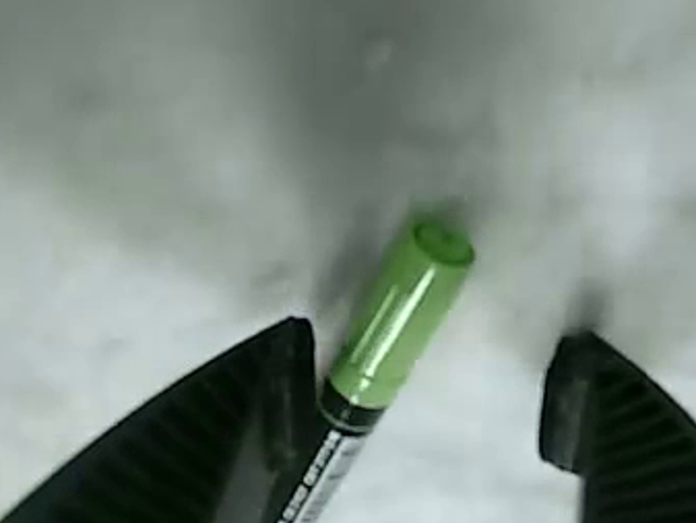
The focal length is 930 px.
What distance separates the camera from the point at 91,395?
0.152 m

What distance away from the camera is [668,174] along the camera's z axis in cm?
11.1

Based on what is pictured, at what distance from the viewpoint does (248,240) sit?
0.424ft

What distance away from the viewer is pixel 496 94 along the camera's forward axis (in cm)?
11.0

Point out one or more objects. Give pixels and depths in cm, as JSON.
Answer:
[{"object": "green pen", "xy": [393, 313], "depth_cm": 12.7}]

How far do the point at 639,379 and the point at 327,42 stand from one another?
5.7 centimetres

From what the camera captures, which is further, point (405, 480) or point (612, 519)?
point (405, 480)

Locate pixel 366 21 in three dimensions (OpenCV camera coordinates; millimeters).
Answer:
(2, -28, 109)

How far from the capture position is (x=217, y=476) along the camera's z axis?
0.104 m

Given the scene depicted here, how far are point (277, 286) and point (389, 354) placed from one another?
0.019 meters

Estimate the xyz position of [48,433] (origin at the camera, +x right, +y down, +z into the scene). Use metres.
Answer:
(-0.050, 0.029, 0.159)

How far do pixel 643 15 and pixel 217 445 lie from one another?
0.223 ft

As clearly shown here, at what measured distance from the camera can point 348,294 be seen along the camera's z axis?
13.2 centimetres

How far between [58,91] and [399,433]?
7.1cm

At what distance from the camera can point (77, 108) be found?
12.4cm

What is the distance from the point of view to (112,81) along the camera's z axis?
12.0 cm
